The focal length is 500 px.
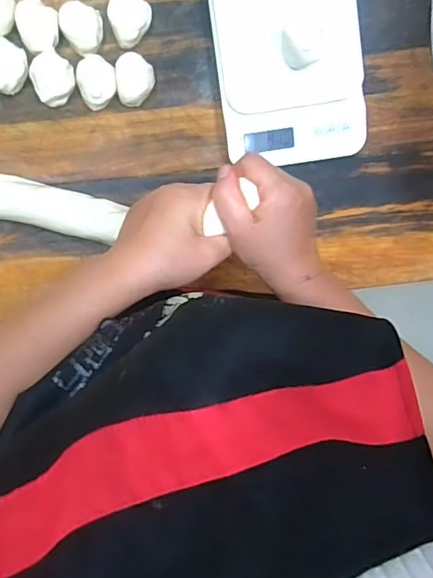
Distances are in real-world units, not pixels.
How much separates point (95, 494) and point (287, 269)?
23.7cm

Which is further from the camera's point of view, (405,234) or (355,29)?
(405,234)

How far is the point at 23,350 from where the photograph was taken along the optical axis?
34.0cm

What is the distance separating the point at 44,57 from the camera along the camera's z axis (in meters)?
0.47

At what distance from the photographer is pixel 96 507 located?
7.56 inches

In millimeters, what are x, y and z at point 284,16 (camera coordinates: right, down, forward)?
(66, -267, 474)

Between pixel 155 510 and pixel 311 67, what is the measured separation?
1.443 feet

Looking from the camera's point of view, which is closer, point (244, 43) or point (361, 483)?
point (361, 483)

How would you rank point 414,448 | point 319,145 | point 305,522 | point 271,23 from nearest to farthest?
1. point 305,522
2. point 414,448
3. point 271,23
4. point 319,145

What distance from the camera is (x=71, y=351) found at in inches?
13.47

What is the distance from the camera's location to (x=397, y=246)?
58.5cm

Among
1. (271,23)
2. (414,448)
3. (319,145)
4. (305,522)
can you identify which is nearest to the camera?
(305,522)

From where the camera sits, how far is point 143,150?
0.53 meters

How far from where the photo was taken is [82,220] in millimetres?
479

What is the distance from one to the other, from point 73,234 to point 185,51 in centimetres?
22.6

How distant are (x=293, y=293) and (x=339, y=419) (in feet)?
0.48

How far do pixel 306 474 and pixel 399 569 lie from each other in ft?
0.15

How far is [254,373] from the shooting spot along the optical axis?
0.27 metres

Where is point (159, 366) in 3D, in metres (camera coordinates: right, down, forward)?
(-0.029, 0.038, 0.255)

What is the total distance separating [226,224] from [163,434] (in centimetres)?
19.8

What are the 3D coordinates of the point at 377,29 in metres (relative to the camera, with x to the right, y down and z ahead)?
(0.170, -0.274, 0.517)

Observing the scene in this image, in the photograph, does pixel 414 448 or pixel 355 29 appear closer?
pixel 414 448

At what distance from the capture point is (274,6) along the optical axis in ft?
1.55
